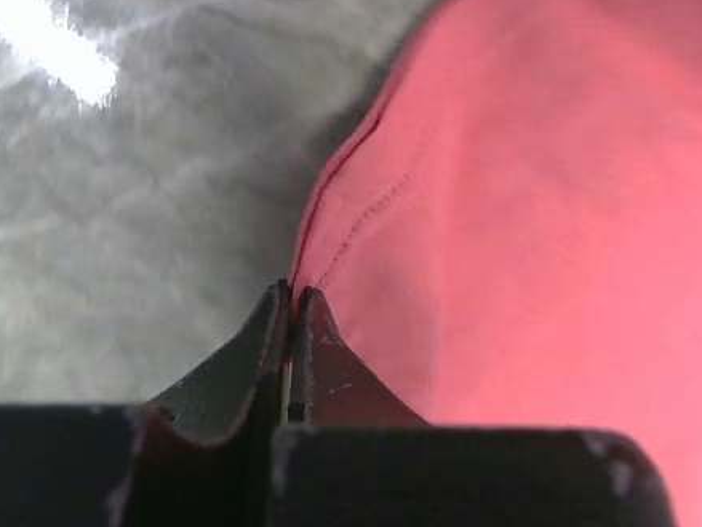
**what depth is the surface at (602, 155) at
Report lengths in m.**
Approximately 0.180m.

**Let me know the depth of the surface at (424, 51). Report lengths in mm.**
About 153mm from the camera.

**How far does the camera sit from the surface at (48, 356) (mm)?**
Close to 178mm.

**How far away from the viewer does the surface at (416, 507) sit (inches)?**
Around 1.2in.

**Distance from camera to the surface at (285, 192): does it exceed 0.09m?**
yes

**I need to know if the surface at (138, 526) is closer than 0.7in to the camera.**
no

